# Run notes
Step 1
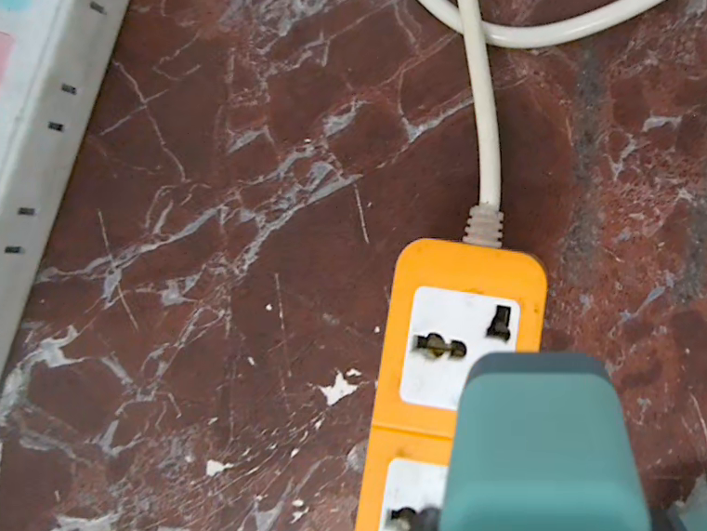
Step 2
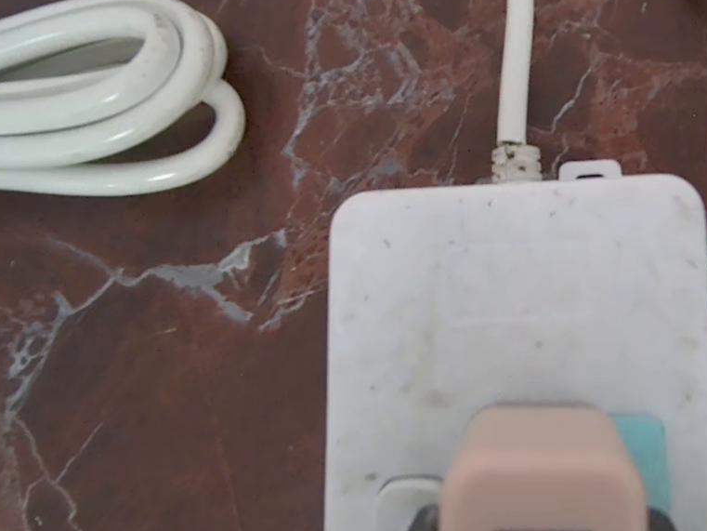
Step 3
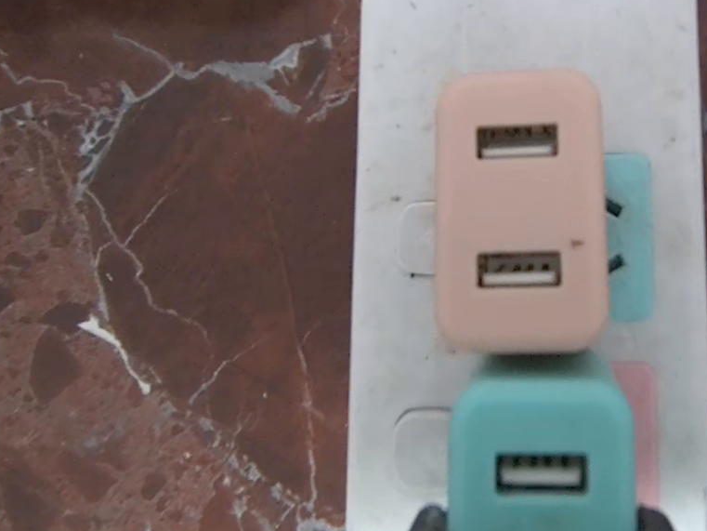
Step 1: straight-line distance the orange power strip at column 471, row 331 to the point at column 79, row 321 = 6 inches.
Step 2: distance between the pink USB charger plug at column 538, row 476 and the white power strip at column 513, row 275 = 2 inches.
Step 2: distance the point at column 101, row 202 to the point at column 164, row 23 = 2 inches.
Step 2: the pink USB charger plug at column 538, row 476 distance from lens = 3 inches.
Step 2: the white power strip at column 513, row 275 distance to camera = 5 inches.
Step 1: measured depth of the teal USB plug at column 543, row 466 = 3 inches.
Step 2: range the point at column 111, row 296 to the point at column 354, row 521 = 4 inches.
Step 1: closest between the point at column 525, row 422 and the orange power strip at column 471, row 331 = The point at column 525, row 422.
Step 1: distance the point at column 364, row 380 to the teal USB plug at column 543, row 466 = 6 inches.
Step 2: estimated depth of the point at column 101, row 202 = 8 inches.
